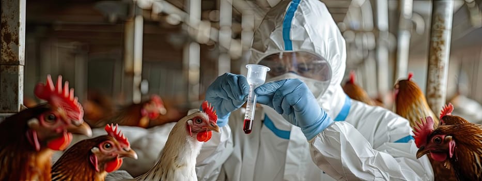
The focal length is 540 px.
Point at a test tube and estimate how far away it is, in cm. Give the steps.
Location: (254, 83)
Edges: (246, 133), (258, 64)
Size in pixels = sqrt((258 - 246)^2 + (133 - 64)^2) = 70 px
Actual size ≈ 13.8 cm
Depth = focal length * actual size / size in pixels = 540 * 13.8 / 70 = 106.5 cm
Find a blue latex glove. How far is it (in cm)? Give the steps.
Location: (294, 105)
Edges: (264, 84), (327, 126)
Size in pixels = sqrt((327 - 264)^2 + (126 - 84)^2) = 76 px
Actual size ≈ 15.5 cm
Depth = focal length * actual size / size in pixels = 540 * 15.5 / 76 = 110.1 cm
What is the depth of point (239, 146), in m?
1.325
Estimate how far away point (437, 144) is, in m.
1.015
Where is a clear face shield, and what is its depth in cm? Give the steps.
Location: (299, 69)
Edges: (261, 59), (330, 77)
Size in pixels = sqrt((330 - 261)^2 + (77 - 59)^2) = 71 px
Actual size ≈ 17.2 cm
Depth = focal length * actual size / size in pixels = 540 * 17.2 / 71 = 130.8 cm
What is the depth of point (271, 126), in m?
1.316
